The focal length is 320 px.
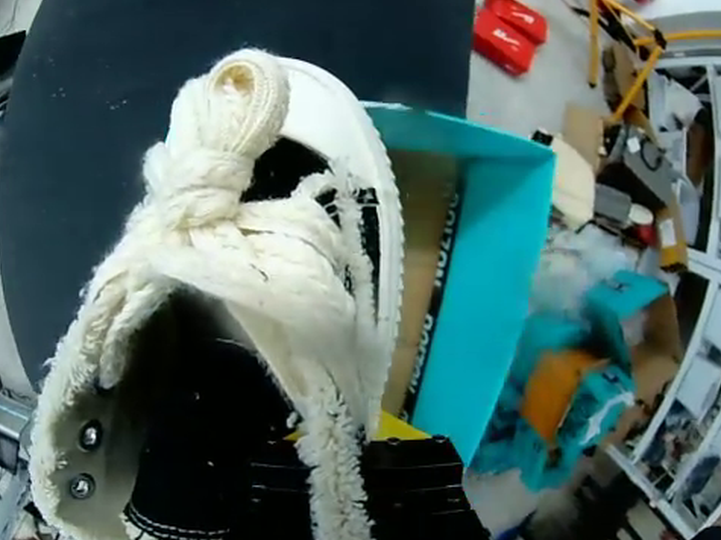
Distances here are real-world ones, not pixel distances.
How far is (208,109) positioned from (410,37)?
0.344 m

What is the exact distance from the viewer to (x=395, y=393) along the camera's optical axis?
0.436 m

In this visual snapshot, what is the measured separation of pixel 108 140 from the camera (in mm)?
273

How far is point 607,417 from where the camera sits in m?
0.809

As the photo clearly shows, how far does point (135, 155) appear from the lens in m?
0.288

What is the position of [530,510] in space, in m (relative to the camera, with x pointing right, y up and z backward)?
(1.688, -2.313, -2.145)

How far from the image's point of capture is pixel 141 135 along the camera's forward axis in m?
0.284

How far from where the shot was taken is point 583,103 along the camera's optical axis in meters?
1.133

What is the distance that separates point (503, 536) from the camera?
2.178m

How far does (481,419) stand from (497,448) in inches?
62.11

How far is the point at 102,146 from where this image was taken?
0.272 m

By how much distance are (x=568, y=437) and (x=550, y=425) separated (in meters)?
0.115

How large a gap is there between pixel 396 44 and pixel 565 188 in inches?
40.29

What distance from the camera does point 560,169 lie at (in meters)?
1.029

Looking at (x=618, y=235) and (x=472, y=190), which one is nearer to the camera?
(x=472, y=190)

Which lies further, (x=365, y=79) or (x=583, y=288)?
(x=583, y=288)

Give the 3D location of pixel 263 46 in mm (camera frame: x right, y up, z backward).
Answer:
(-108, 255, -286)

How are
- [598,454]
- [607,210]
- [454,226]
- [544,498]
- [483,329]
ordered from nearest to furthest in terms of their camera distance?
[483,329] < [454,226] < [607,210] < [598,454] < [544,498]

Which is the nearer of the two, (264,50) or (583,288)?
(264,50)

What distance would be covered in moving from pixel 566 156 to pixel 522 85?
0.347 metres

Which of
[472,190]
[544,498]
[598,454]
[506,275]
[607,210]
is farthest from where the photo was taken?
[544,498]

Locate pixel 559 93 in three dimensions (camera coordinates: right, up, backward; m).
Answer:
(0.900, 0.826, -1.094)

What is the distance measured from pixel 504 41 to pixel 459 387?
125.3 centimetres
